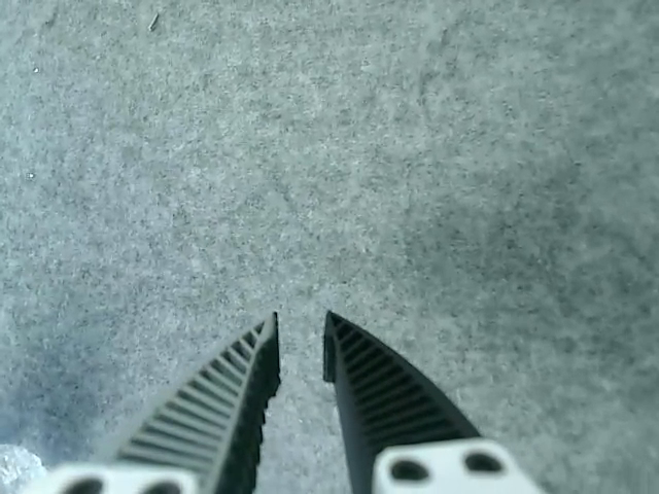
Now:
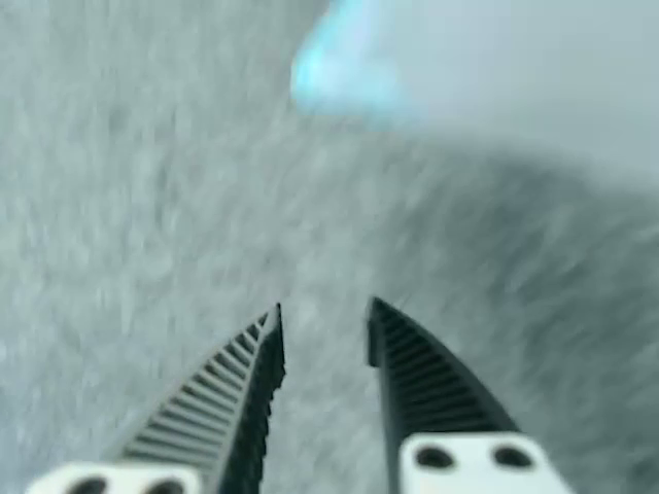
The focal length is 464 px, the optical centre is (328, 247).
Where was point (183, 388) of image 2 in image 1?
on the gripper
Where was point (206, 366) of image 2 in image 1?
on the gripper
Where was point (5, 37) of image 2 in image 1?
out of view
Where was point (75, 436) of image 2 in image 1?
[268, 296]
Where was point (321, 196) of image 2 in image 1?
[653, 122]
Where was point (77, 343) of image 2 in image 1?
[292, 201]
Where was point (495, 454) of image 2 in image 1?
on the gripper
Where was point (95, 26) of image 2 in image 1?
out of view
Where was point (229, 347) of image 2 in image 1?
on the gripper
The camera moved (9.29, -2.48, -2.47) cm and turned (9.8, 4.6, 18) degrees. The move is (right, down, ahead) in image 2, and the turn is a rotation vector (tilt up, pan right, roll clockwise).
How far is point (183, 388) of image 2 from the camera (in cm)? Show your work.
In image 1: it moves with the camera, so can't triangulate
Estimated depth ≈ 9.7 cm
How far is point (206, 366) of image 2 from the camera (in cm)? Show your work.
In image 1: it moves with the camera, so can't triangulate
Estimated depth ≈ 10.3 cm
